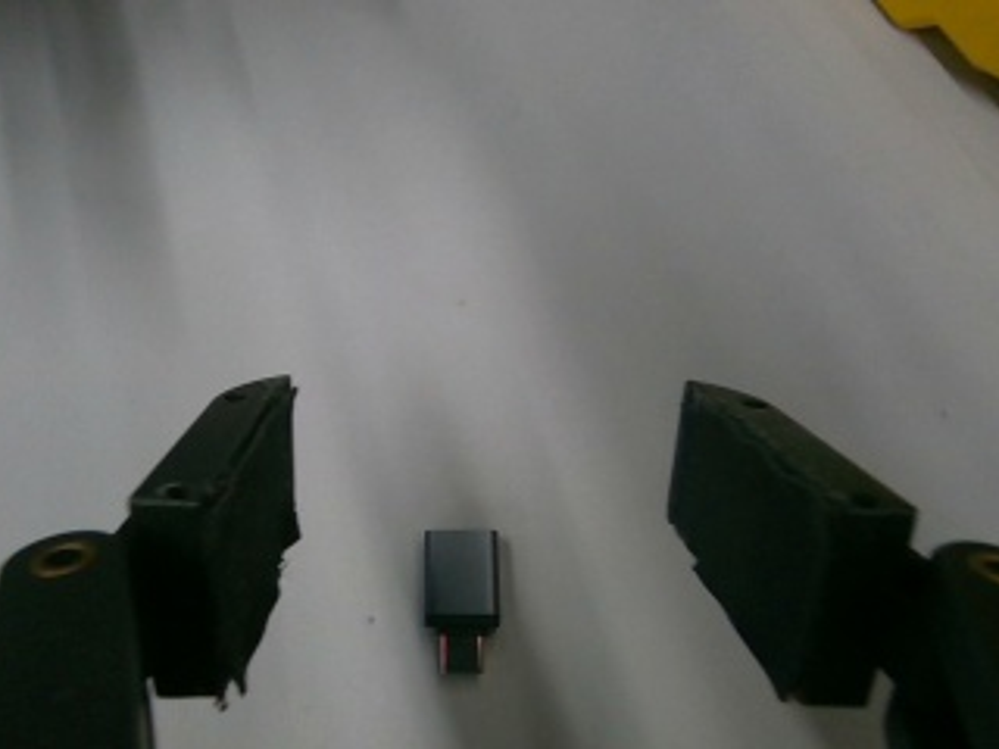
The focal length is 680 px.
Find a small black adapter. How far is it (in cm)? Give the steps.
Position in the image: (460, 585)
Edge pixels: (462, 532), (462, 672)
Apparent size = 672 - 532 = 140 px
Actual size ≈ 2.6 cm
Depth = focal length · actual size / apparent size = 680 · 2.6 / 140 = 12.6 cm
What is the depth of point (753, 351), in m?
0.153
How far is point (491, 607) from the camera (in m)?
0.129
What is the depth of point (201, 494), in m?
0.069
